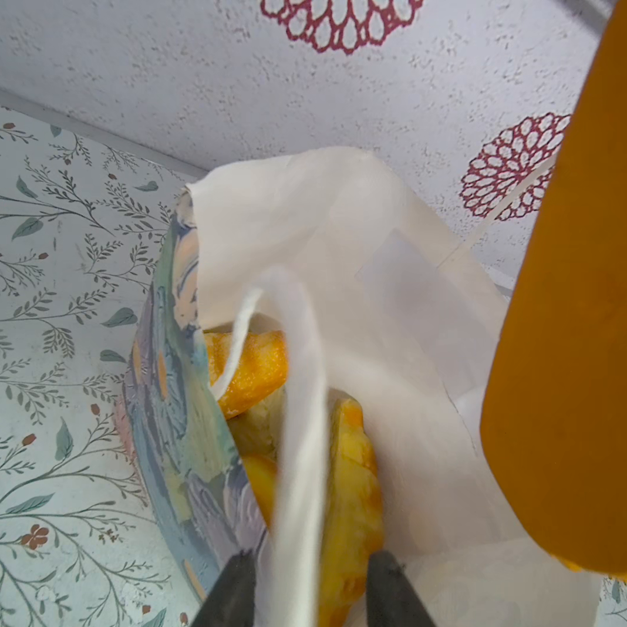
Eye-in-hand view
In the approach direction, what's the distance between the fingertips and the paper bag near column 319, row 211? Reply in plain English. Ignoring sideways offset, the paper bag near column 319, row 211 is ahead of the fingertips along the gripper's axis by 16.6 cm.
